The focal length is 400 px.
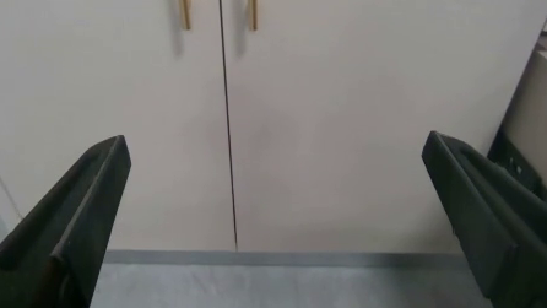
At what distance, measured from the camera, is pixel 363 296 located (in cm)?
82.5

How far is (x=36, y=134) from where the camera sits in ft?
1.925

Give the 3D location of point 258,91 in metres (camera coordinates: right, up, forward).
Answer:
(-0.023, 0.086, 0.556)

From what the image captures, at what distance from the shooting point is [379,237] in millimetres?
754

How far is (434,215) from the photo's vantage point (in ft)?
2.344

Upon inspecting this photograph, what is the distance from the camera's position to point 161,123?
0.584 metres

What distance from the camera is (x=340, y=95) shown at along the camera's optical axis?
563 mm

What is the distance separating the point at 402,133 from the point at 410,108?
0.042 meters

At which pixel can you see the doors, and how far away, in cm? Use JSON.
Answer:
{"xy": [348, 86], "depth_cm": 55.4}

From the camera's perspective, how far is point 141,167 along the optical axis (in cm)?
63.3

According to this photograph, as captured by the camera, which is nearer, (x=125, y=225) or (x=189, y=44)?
(x=189, y=44)

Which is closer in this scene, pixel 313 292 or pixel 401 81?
pixel 401 81

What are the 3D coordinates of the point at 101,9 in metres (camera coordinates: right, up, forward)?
(-0.211, 0.177, 0.478)

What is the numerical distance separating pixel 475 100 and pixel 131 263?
2.428ft

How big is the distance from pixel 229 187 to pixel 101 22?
12.47 inches

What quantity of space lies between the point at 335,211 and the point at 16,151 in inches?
21.09

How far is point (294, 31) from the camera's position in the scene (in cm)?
50.4

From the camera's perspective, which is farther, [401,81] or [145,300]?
[145,300]
